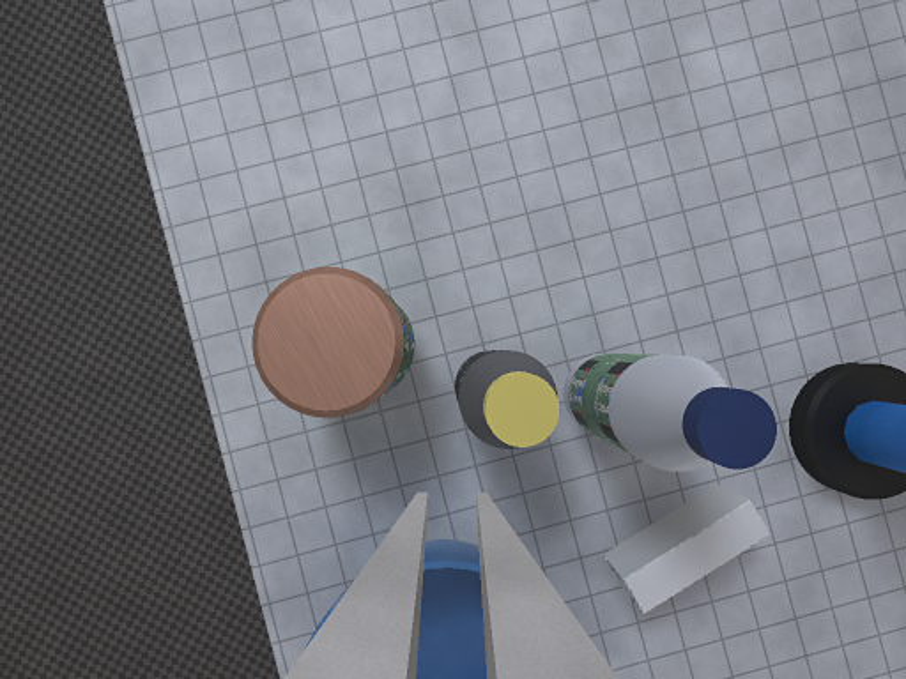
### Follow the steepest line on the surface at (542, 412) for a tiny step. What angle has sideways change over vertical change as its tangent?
90 deg

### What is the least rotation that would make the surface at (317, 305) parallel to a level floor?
0 deg

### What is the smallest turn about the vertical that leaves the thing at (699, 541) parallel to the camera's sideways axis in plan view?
31 deg

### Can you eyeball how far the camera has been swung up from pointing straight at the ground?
2 deg

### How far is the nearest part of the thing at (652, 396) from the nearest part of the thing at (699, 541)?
6.6 centimetres

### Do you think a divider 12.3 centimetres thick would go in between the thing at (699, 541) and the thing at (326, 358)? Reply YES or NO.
YES

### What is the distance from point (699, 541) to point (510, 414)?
19.2 centimetres

